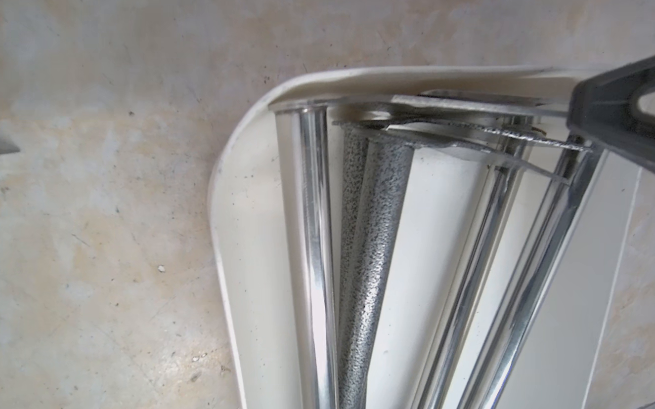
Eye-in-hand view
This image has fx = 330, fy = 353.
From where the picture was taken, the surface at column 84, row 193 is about 16.4 centimeters away.
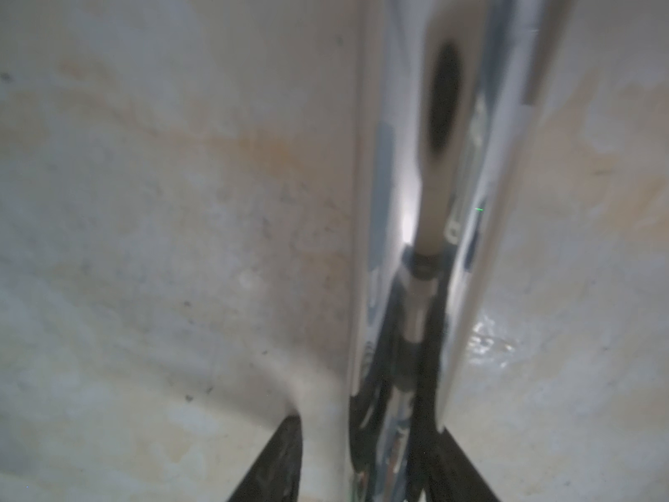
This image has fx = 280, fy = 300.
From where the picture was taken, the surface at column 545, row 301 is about 6.9 centimeters away.
